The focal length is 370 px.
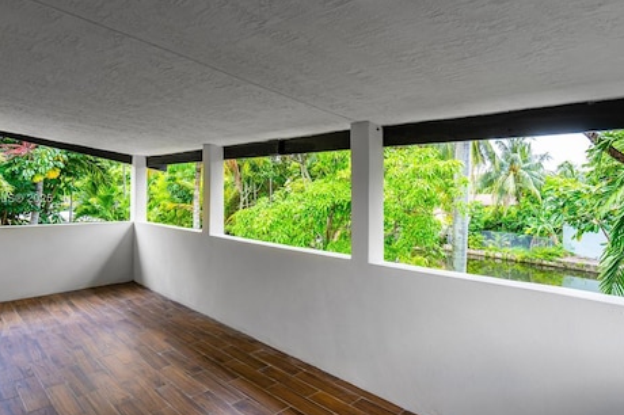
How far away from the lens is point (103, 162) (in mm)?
8522

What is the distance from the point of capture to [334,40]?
146 centimetres

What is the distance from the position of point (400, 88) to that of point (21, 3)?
66.4 inches

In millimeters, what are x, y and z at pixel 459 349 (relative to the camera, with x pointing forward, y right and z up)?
(2331, 911, -874)

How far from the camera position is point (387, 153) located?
608 cm

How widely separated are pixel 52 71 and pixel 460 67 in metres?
2.25

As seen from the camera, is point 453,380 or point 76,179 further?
point 76,179

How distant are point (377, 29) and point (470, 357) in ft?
6.41

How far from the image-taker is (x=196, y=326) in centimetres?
407

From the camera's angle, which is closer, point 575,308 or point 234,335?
point 575,308

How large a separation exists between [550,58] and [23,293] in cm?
615

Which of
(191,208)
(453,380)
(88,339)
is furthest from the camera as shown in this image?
(191,208)

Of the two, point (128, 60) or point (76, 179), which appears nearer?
point (128, 60)

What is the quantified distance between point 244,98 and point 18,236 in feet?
14.3

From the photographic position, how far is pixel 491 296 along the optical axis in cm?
219

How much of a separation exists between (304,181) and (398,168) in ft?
7.47

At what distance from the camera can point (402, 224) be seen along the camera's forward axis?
578cm

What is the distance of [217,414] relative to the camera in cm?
251

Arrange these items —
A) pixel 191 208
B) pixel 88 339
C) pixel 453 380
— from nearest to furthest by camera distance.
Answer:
pixel 453 380 < pixel 88 339 < pixel 191 208

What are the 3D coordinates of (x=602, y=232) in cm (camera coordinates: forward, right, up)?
(519, 404, -35)

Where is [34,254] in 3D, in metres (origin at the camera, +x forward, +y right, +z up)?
(5.05, -3.71, -0.62)

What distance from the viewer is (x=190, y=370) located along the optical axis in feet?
10.1

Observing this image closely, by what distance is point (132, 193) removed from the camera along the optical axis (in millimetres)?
5825
